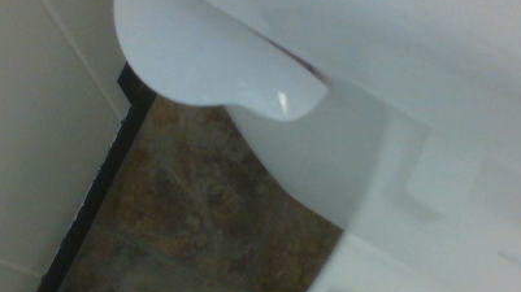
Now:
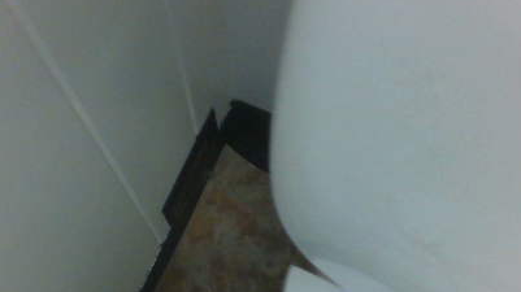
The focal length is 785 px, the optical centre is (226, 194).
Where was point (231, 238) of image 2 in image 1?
[197, 126]
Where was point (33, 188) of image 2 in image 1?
out of view
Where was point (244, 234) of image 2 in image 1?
[210, 122]
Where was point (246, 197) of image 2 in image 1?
hidden
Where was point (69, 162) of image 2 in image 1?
[3, 3]
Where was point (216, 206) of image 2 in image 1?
hidden
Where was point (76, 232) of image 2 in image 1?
[19, 84]
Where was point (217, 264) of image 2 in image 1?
[183, 151]
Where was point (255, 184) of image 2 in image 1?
hidden
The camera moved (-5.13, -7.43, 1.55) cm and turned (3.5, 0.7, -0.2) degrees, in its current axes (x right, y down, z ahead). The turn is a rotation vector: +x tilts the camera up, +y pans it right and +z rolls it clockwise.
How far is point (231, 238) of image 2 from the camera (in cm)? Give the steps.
Same point in image 1: (197, 126)
Lens distortion: small
Without the rotation = (197, 126) rotated by (-3.5, -0.7, 0.2) degrees = (188, 174)
Shift in y = 174 - 238 = -64 px
Pixels from centre = 174 - 194 = -20 px
Depth = (focal length × move down - pixels from centre × move ahead) / shift = (785 × (-7.43) - (-20) × 1.55) / (-64) = (-5832.55 - (-31)) / (-64) = -5801.55 / (-64) = 90.6 cm
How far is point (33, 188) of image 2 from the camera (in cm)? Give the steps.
Same point in image 1: out of view, so can't triangulate
Depth by eye ≈ 48.0 cm
